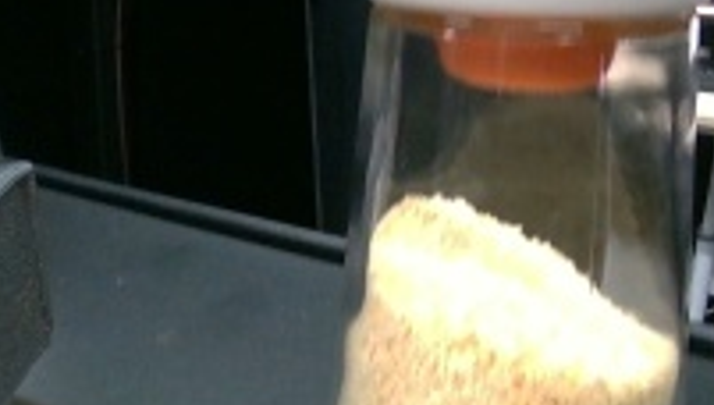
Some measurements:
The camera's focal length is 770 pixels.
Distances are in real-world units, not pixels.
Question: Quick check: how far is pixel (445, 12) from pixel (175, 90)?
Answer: It's about 1.29 m.

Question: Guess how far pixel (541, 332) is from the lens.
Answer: Estimated at 0.11 m.

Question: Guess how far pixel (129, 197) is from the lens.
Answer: The camera is 0.26 m from pixel (129, 197).

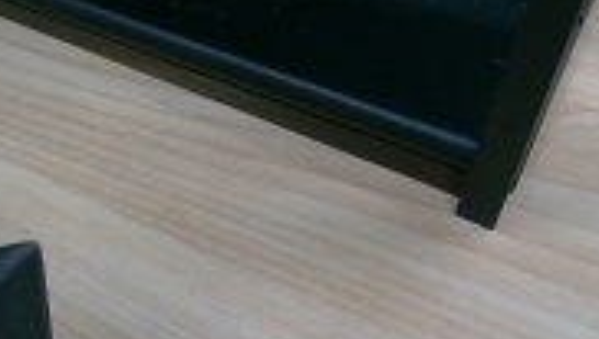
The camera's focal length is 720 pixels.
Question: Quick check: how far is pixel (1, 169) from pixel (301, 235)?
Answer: It's about 0.09 m.

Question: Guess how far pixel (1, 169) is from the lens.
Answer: Estimated at 0.22 m.

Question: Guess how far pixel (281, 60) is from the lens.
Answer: The camera is 0.24 m from pixel (281, 60).

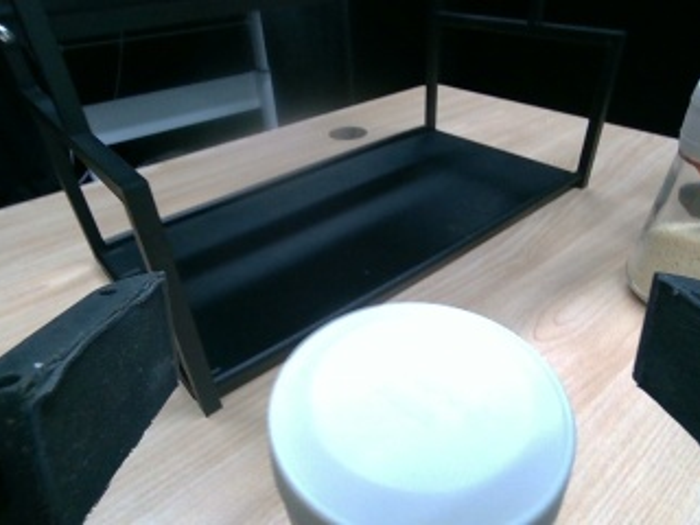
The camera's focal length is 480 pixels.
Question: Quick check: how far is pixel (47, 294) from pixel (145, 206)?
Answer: It's about 0.19 m.

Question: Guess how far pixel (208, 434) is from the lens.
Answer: Estimated at 0.20 m.

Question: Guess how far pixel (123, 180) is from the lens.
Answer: The camera is 0.14 m from pixel (123, 180).

